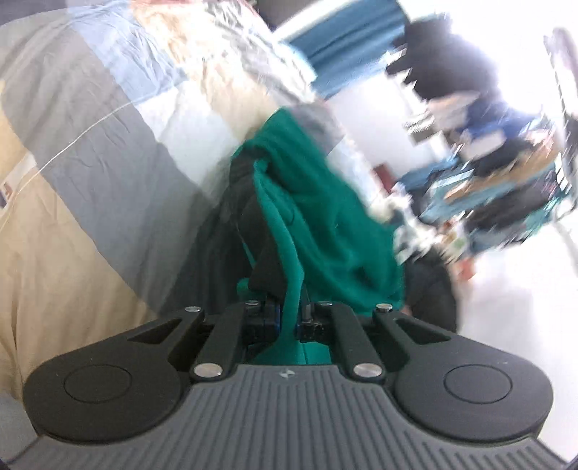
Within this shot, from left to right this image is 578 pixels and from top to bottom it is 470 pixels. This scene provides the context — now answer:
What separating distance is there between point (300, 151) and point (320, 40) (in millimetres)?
1960

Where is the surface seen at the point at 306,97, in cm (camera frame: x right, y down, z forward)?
(6.3, -45.0, 85.5)

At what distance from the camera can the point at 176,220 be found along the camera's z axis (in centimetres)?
30.9

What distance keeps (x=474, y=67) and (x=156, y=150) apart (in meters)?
1.58

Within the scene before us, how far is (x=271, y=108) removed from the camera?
64.1 cm

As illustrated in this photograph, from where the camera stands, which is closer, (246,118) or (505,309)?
(246,118)

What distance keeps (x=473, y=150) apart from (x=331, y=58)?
1364 mm

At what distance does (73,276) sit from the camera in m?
0.18

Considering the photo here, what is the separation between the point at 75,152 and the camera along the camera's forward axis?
0.21 m

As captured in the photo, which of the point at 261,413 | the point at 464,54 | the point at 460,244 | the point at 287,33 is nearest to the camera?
the point at 261,413

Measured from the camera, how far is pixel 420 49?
44.49 inches

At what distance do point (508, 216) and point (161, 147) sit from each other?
2114 millimetres

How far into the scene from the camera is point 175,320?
0.277ft

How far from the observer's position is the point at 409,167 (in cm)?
247.2

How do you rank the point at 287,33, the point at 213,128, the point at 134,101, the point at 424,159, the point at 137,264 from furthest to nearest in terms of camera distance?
the point at 424,159, the point at 287,33, the point at 213,128, the point at 134,101, the point at 137,264

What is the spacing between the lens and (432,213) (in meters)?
1.66

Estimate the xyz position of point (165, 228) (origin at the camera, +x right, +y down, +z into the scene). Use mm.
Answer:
(-143, 1, 292)

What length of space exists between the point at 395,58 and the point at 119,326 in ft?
5.36

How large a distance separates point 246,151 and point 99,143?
0.811 feet

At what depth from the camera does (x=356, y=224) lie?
19.43 inches

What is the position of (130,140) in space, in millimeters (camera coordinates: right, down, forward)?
(-198, -109, 282)

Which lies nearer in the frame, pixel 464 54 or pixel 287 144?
pixel 287 144

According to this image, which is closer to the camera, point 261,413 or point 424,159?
point 261,413
